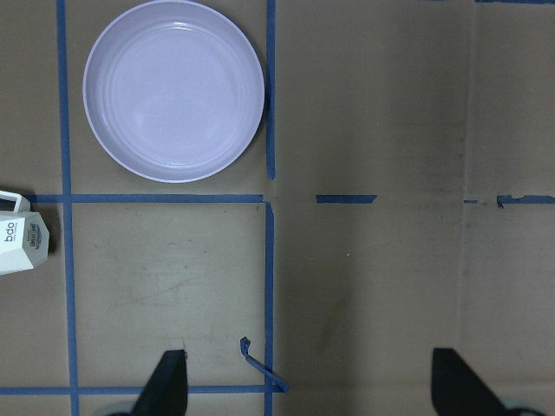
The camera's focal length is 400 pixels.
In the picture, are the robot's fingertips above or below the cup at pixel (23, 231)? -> below
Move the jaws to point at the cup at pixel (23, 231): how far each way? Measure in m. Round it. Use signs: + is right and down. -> [-0.28, -0.01]
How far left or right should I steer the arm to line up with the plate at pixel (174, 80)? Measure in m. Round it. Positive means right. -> -0.13
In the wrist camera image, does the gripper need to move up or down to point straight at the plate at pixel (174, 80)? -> up
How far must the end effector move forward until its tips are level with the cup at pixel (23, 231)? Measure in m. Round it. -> 0.27
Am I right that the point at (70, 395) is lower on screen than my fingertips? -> yes
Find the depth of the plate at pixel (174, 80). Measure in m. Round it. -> 0.47
